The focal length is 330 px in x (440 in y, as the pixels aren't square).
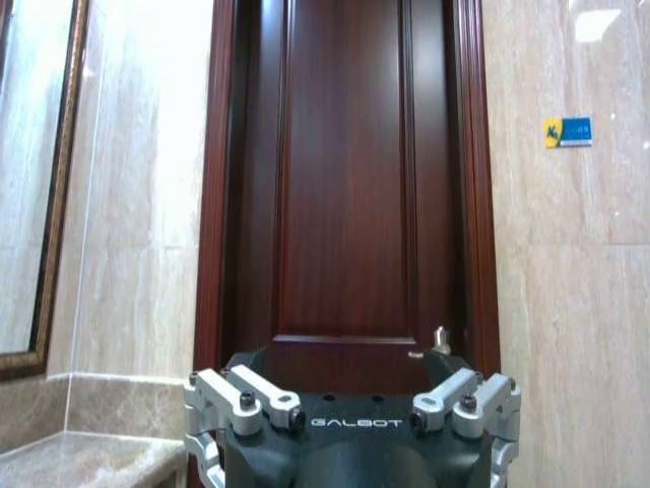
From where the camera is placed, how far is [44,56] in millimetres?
1155

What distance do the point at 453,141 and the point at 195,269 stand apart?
84.5 centimetres

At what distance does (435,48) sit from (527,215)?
1.697 ft

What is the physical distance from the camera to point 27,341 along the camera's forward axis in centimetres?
89.8

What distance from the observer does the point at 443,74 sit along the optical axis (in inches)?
43.38

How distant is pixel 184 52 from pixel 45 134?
50.8cm

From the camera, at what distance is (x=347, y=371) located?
39.45 inches

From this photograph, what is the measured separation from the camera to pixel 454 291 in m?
1.000

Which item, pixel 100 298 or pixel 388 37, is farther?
pixel 388 37

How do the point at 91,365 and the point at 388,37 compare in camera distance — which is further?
the point at 388,37

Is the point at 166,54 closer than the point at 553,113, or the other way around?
the point at 553,113

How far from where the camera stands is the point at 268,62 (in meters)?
1.170

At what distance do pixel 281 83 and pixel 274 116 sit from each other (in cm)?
9.4

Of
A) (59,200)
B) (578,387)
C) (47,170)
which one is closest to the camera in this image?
(578,387)

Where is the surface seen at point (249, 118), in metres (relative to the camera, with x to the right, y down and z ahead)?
(-0.280, -0.332, 1.142)

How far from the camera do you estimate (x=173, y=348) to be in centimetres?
96.4

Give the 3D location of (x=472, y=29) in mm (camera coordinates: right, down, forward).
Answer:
(433, -495, 1006)

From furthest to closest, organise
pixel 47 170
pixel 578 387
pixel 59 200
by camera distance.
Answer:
pixel 47 170 > pixel 59 200 > pixel 578 387

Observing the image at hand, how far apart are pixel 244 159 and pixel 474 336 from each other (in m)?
0.817

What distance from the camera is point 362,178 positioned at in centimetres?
108.6

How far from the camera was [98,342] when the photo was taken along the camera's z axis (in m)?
0.982

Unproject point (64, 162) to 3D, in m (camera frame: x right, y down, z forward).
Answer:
(-0.771, -0.184, 0.953)

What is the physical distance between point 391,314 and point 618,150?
28.29 inches
